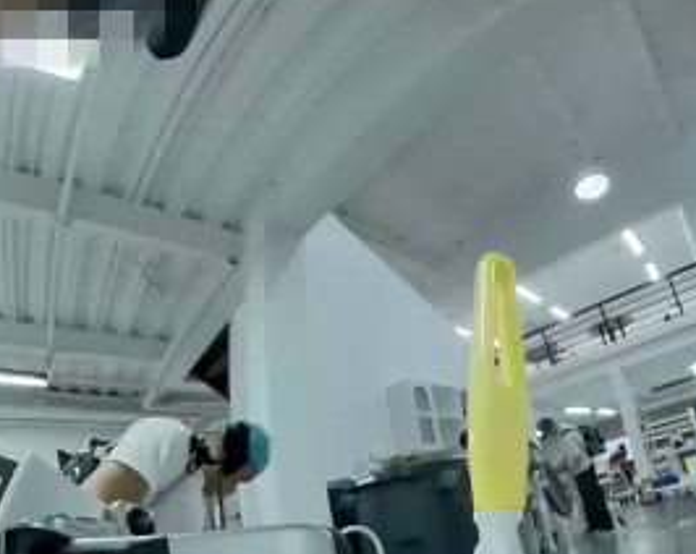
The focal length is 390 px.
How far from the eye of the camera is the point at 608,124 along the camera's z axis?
4574 millimetres

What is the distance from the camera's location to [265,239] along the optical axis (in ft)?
7.19

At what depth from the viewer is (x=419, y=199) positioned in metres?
6.01

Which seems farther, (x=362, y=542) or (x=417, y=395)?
(x=417, y=395)

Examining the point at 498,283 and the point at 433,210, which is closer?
the point at 498,283

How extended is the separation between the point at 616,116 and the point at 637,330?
319.3 centimetres

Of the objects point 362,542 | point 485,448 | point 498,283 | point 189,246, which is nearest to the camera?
point 485,448

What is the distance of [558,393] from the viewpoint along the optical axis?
17.997 ft

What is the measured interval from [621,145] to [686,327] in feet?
9.38

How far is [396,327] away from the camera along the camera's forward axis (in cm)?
380.6

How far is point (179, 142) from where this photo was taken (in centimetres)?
201.2

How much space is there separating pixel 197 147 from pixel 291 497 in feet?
5.44

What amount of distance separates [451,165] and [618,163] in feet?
8.20

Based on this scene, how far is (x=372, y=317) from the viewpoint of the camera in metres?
3.63

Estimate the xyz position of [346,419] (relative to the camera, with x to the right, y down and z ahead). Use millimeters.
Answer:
(-48, 1002, 2788)

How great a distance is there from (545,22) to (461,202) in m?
4.86

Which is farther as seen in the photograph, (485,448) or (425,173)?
(425,173)

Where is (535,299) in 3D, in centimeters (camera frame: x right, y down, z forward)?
(327.9, 29.2, 658.0)

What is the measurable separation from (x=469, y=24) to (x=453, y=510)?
1870 millimetres

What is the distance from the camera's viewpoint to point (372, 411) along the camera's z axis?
3.00m

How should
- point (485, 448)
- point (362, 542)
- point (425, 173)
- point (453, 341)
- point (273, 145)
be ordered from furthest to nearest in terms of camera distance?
point (425, 173), point (453, 341), point (273, 145), point (362, 542), point (485, 448)

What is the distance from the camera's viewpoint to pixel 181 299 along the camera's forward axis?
10.203ft

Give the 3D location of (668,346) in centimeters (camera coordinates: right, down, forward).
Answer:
(444.4, 77.5, 427.6)
